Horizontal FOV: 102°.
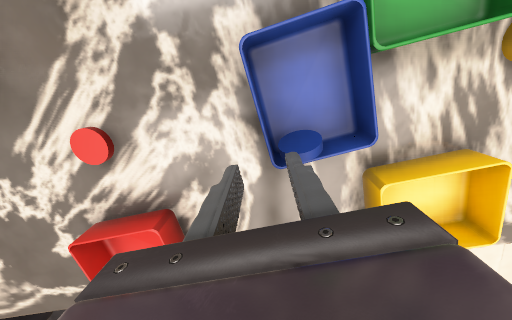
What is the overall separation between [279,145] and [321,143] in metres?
0.04

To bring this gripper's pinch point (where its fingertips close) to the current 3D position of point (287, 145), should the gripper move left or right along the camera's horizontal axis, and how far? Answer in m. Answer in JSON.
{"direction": "right", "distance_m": 0.025}

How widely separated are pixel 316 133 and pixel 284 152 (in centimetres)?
4.1

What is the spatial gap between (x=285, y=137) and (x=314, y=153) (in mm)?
40

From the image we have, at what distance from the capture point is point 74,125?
0.789ft

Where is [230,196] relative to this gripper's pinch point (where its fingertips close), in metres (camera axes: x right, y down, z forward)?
(-0.024, 0.014, -0.050)

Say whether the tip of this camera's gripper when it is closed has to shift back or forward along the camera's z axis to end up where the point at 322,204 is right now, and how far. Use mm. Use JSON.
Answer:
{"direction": "back", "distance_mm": 89}

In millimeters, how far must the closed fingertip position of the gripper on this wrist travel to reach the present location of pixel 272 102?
80

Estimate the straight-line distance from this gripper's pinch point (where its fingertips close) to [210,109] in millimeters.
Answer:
97

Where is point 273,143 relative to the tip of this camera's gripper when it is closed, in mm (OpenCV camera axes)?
(13, -29, 50)

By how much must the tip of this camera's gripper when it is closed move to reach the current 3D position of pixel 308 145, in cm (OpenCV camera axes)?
(4.3, -2.4, 1.3)

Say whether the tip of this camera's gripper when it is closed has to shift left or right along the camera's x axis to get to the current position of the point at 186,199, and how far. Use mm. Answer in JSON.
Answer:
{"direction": "left", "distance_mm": 98}

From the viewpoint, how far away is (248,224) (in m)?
0.28

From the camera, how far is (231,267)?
6.1cm

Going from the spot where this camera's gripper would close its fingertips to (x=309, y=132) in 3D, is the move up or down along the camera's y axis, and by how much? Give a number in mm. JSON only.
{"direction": "up", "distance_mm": 39}

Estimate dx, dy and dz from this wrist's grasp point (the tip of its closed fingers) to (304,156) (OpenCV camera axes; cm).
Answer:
(3.8, -1.3, 0.8)

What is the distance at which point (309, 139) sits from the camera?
206 mm

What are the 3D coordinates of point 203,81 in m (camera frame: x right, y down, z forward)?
(-0.055, -0.083, 0.218)

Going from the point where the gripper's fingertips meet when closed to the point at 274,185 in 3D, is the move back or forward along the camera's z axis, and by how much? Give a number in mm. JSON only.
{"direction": "forward", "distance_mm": 72}

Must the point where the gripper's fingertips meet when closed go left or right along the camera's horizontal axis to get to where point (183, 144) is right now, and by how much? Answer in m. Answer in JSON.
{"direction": "left", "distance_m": 0.092}
